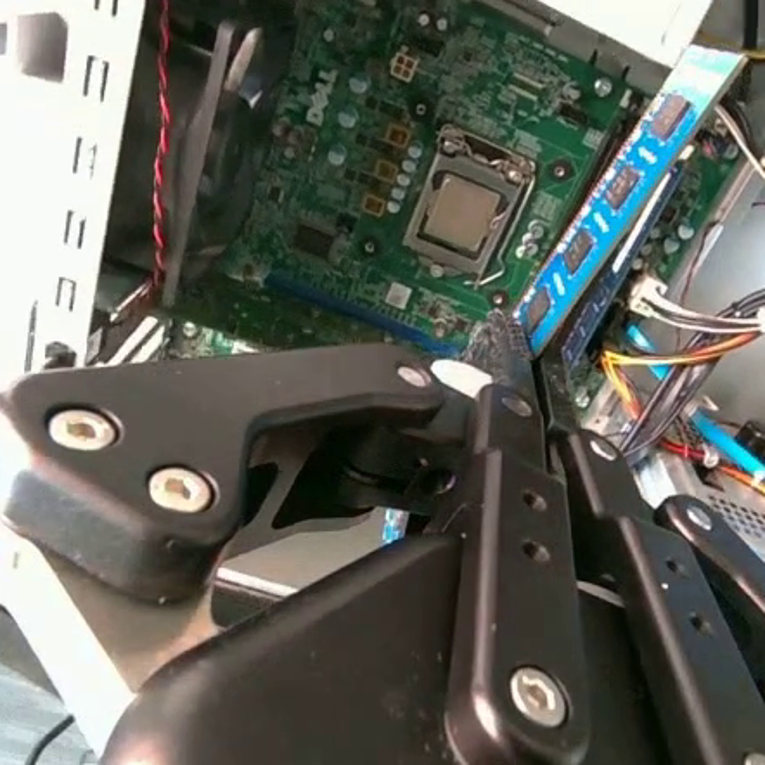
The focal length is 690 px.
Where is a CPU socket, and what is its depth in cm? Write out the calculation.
Location: (478, 186)
Opposite edges: (440, 264), (492, 143)
Size in the image = sqrt((492 - 440)^2 + (264 - 143)^2) = 132 px
Real size ≈ 6.5 cm
Depth = focal length * real size / size in the image = 690 * 6.5 / 132 = 34.0 cm
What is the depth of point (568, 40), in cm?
31.2
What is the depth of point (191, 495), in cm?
7.4
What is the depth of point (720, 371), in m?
0.42
